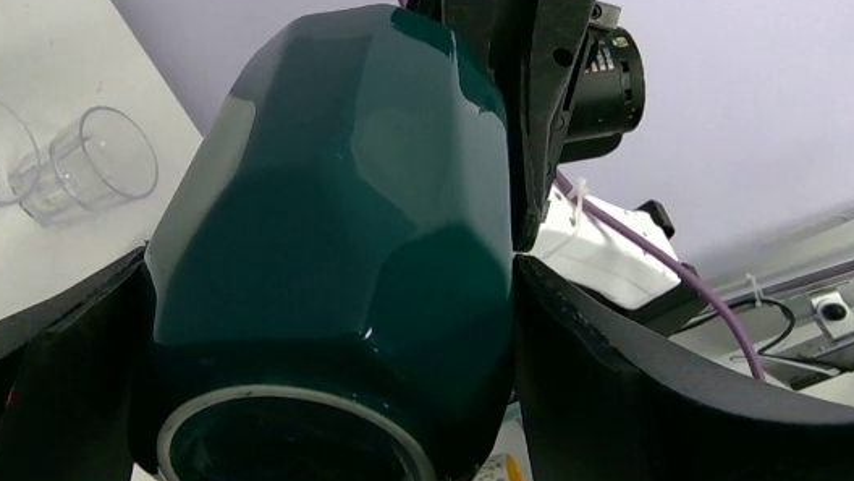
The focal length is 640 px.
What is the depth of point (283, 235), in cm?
10.0
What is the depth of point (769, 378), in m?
0.771
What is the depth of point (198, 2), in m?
0.792
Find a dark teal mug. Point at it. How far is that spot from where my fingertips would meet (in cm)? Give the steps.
Where the fingertips would meet: pixel (338, 264), depth ≈ 14.9 cm
Dark teal mug: pixel (327, 379), depth ≈ 8.7 cm
Forward = object depth - fingertip depth = 8.7 - 14.9 = -6.2 cm
Right of the fingertips ≈ 0.1 cm
Down from the fingertips ≈ 0.9 cm
Total distance = √(forward² + right² + down²) = √((-6.2)² + 0.1² + 0.9²) = 6.3 cm
